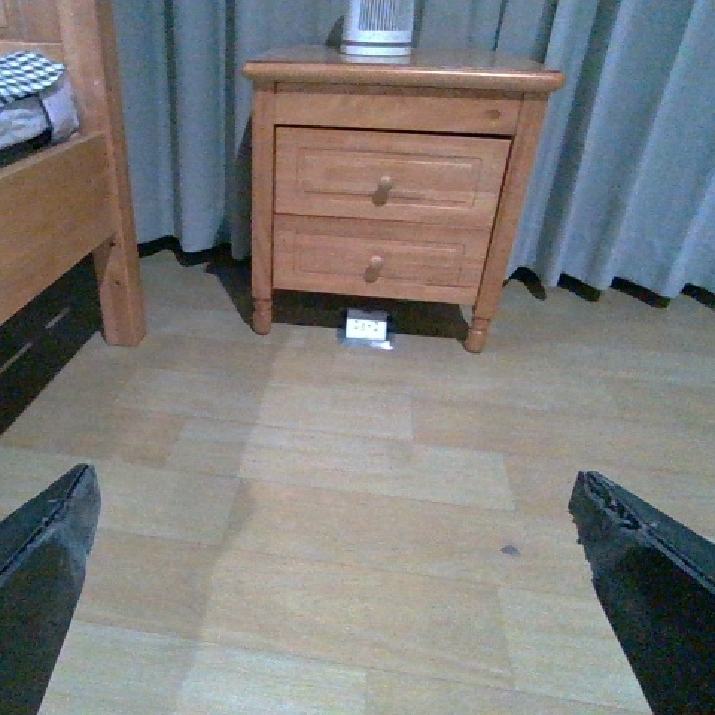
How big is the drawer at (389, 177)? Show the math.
Real span: about 36.9 cm
Edge pixels: (276, 170), (501, 184)
Span in the image = sqrt((501 - 276)^2 + (184 - 170)^2) = 225 px
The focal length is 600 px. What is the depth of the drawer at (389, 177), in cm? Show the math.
Distance = focal length * real span / span in the image = 600 * 36.9 / 225 = 98.4 cm
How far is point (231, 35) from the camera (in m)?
1.155
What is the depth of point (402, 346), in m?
1.167
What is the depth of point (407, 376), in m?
1.077
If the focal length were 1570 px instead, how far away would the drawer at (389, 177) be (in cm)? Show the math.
Distance = focal length * real span / span in the image = 1570 * 36.9 / 225 = 257.5 cm
